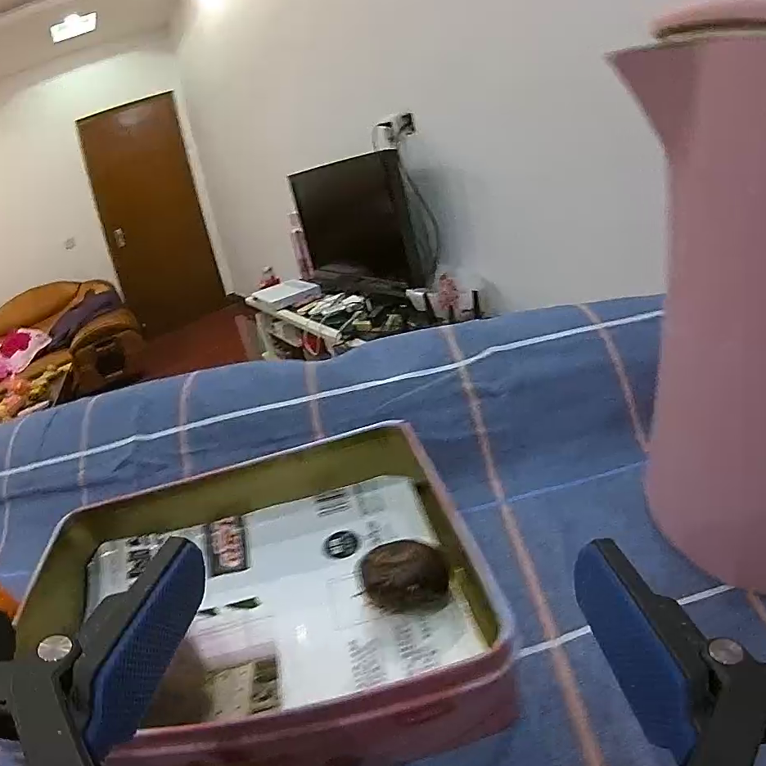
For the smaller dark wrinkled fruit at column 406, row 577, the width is 1.4 inches.
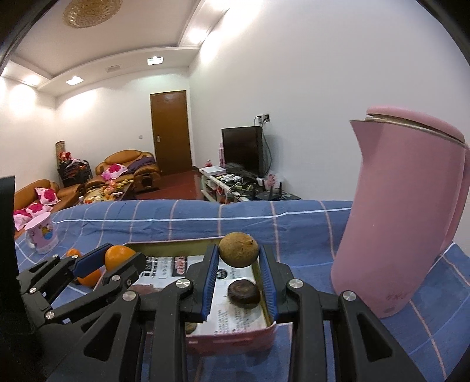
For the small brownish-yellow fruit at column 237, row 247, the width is 1.0 inches.
